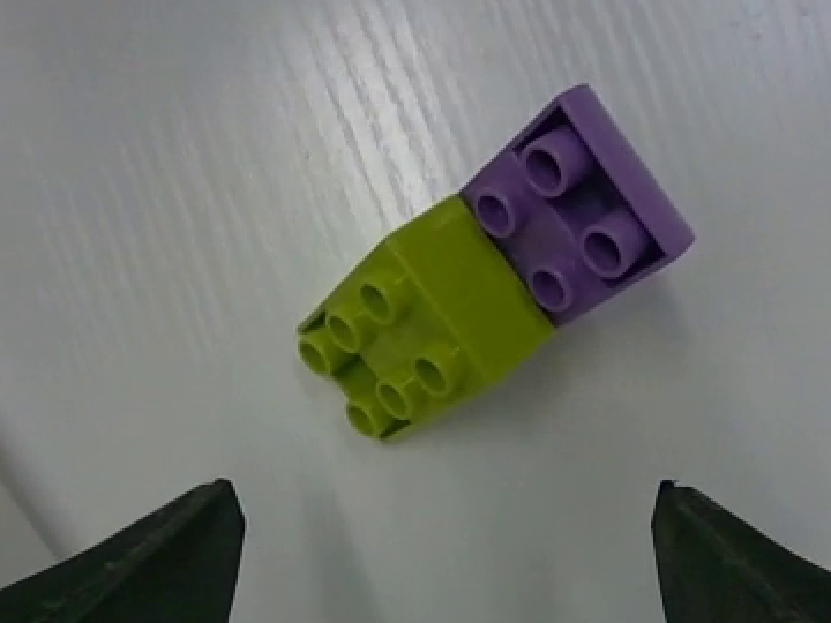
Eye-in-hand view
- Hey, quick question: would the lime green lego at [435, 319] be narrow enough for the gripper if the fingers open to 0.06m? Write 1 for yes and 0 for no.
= 1
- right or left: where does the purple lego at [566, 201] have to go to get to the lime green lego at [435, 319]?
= left
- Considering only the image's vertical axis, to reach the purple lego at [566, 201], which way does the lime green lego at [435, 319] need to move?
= up
